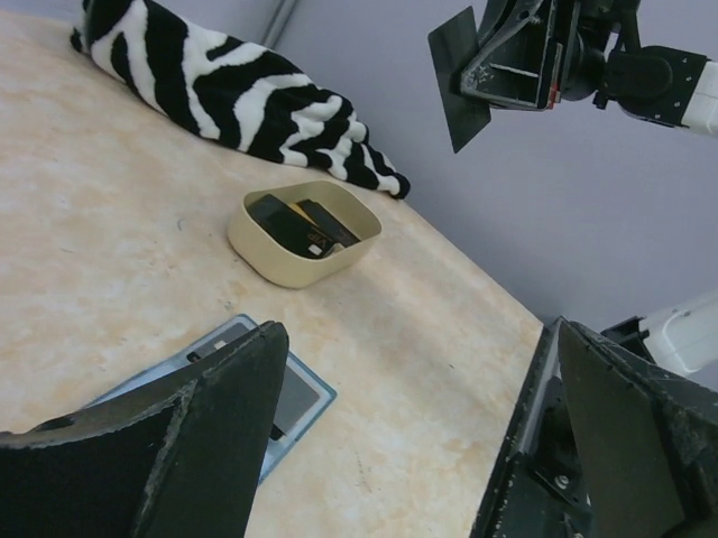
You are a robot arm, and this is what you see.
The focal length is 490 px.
How far must the end effector move forward until its tips are level with the holder at (x=301, y=395), in millimeters? Roughly is fine. Write numbers in words.
Answer:
seventy-seven millimetres
Before grasping the holder at (x=301, y=395), should you move the gripper right? Return a boolean.
Answer:
false
